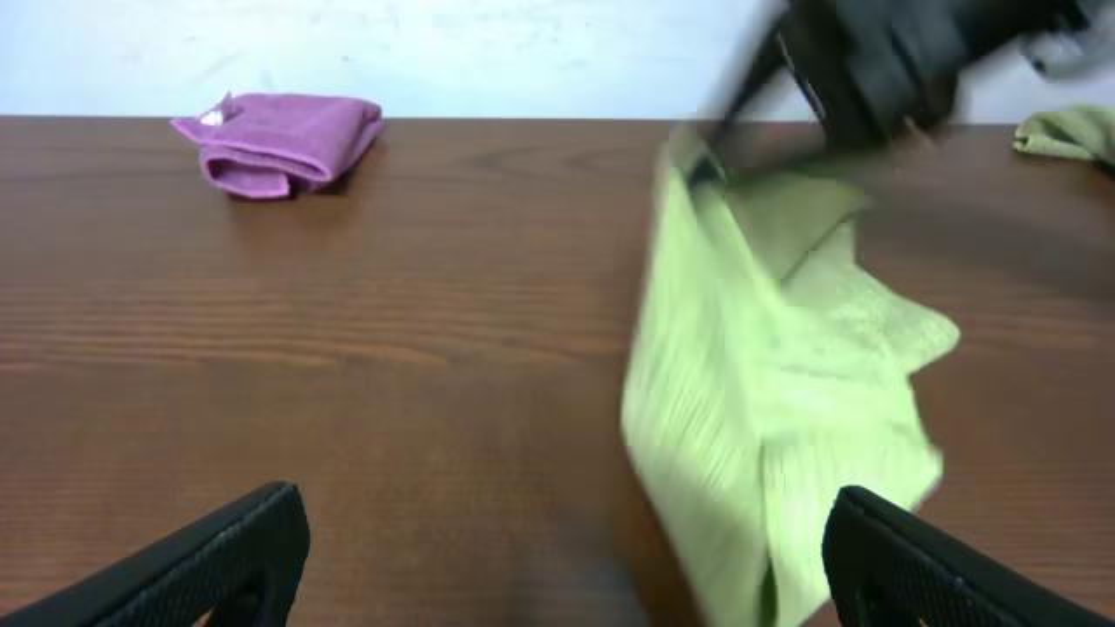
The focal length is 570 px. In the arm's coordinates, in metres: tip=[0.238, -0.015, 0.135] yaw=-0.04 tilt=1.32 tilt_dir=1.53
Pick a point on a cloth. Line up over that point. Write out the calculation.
Cloth: at (767, 401)
Where the gripper would land: below the image
Offset right in the image ≈ 0.109 m
Offset up in the image ≈ 0.143 m
Image right, in the arm's axes = (cos(yaw), sin(yaw)) = (cos(-0.04), sin(-0.04)) = (0.999, -0.040)
Image up, in the arm's axes = (-sin(yaw), cos(yaw)) = (0.040, 0.999)
Move = offset right · image right + offset up · image up = 0.109 · (0.999, -0.040) + 0.143 · (0.040, 0.999) = (0.115, 0.138) m
Goal = tip + move = (0.238, -0.015) + (0.115, 0.138) = (0.353, 0.123) m
Length of the move = √(0.115² + 0.138²) = 0.180 m
Lined up to begin with (within 0.02 m)? 0.180 ≥ 0.02, so no
